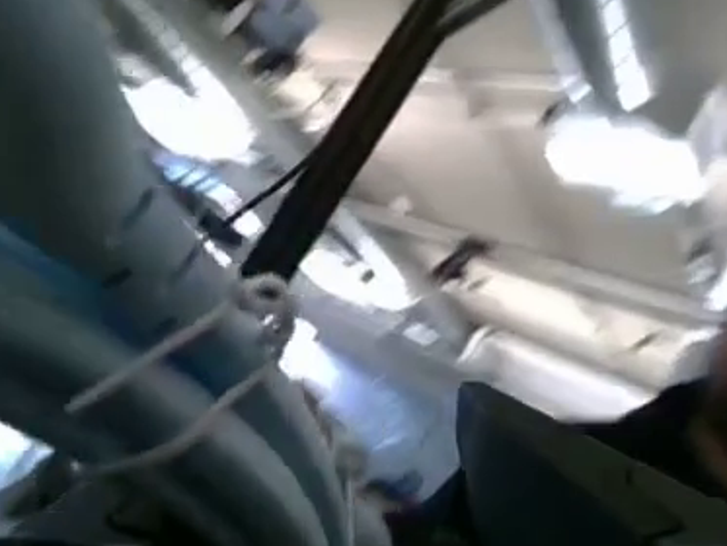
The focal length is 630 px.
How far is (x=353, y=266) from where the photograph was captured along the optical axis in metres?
3.54

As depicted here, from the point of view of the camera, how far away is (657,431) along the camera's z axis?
2.321ft

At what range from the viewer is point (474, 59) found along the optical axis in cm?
223.1

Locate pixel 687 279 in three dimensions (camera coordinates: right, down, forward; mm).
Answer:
(1283, 30, 2672)

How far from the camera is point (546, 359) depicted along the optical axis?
3420 millimetres

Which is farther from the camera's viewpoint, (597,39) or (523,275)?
(523,275)

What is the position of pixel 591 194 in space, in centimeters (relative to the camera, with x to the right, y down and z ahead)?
(85.2, -29.7, 250.3)

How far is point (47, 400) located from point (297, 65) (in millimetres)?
2881

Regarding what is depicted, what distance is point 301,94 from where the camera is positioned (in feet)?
9.23

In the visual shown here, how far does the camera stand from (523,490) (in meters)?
0.08

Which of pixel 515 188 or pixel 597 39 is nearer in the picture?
pixel 597 39

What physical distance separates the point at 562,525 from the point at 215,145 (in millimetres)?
3123

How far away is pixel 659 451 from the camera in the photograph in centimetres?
69.3

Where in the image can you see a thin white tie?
[266, 293]

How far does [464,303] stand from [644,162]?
176.3 centimetres

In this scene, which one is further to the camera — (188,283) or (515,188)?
(515,188)

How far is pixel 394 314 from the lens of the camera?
3535mm

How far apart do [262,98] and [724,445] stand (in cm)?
234.8
